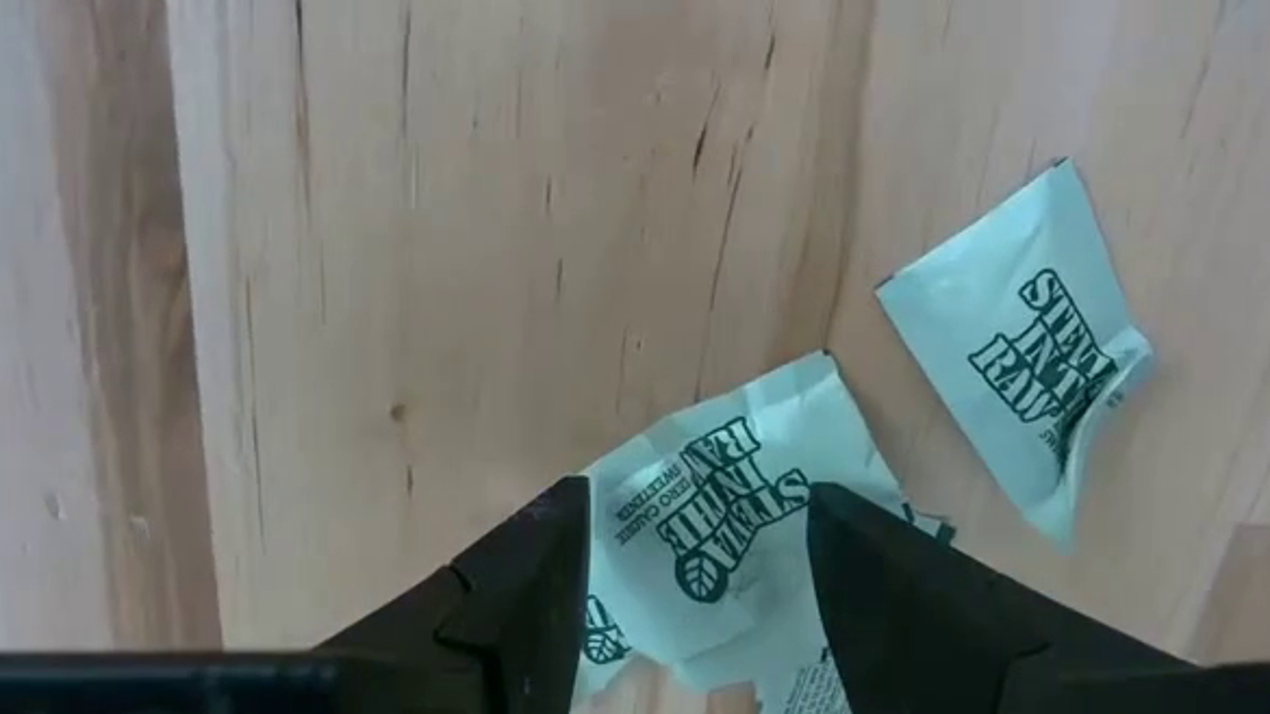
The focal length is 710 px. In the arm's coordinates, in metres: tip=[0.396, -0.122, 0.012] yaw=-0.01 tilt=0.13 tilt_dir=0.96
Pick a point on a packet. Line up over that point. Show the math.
Packet: at (710, 547)
Spot straight below the gripper: (701, 495)
Error right in the image: about 0.001 m
Error up in the image: about -0.010 m
Image right, in the arm's axes = (cos(yaw), sin(yaw)) = (cos(-0.01), sin(-0.01)) = (1.000, -0.010)
Image up, in the arm's axes = (-sin(yaw), cos(yaw)) = (0.010, 1.000)
Move = error right * image right + error up * image up = 0.001 * (1.000, -0.010) + (-0.010) * (0.010, 1.000) = (0.001, -0.010) m
Target = tip + move = (0.396, -0.122) + (0.001, -0.010) = (0.397, -0.132) m
Distance to move = sqrt(0.001^2 + (-0.010)^2) = 0.010 m
Lined up before moving (within 0.02 m)? 0.010 < 0.02, so yes
